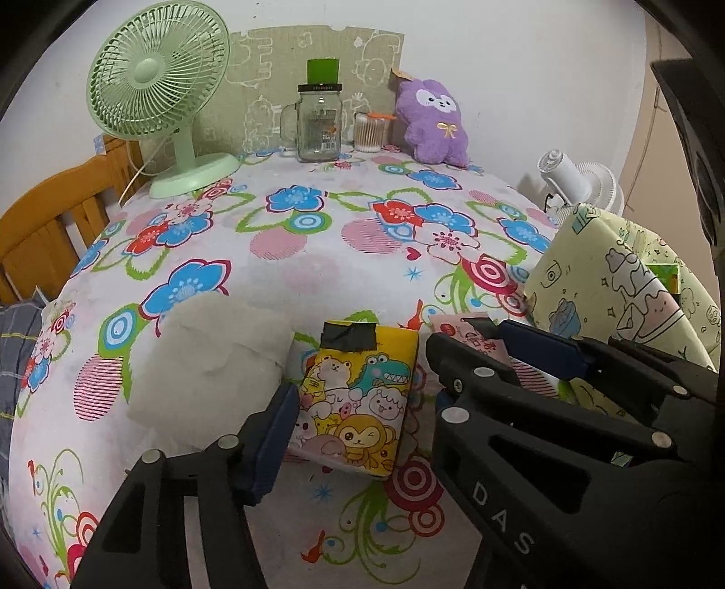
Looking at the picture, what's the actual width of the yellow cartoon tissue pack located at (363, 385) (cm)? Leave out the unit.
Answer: 4.9
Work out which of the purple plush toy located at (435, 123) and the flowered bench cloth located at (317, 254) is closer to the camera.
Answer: flowered bench cloth
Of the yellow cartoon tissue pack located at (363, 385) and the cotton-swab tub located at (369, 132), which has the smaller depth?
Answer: yellow cartoon tissue pack
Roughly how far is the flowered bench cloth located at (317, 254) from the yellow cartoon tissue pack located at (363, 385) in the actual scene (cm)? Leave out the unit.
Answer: 14.1
